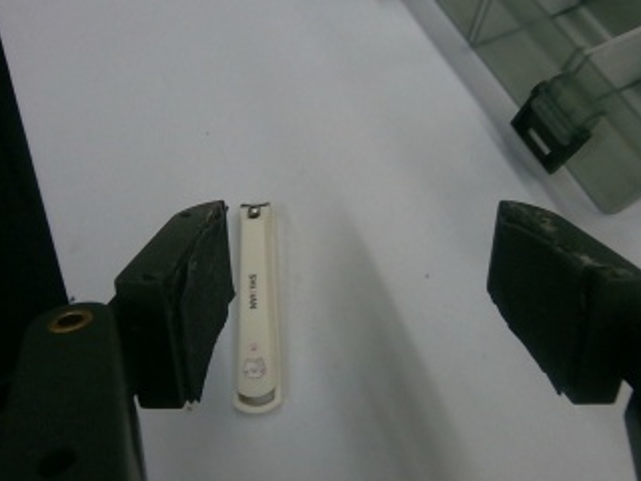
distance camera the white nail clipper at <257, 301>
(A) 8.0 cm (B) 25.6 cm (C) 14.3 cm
(C) 14.3 cm
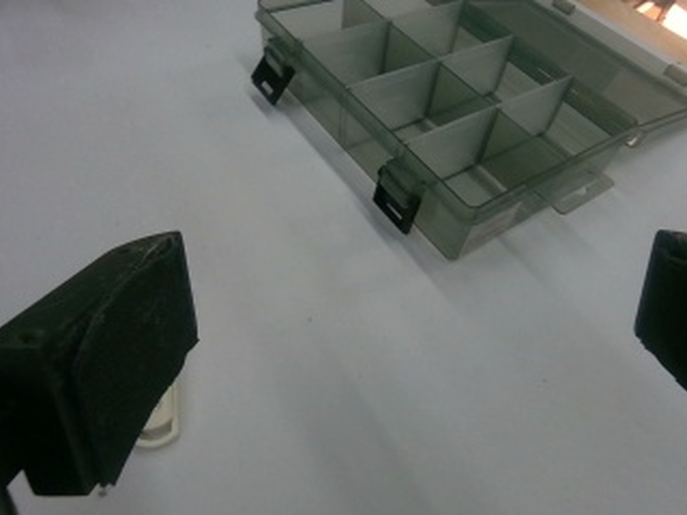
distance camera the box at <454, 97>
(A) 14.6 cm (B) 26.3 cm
(B) 26.3 cm
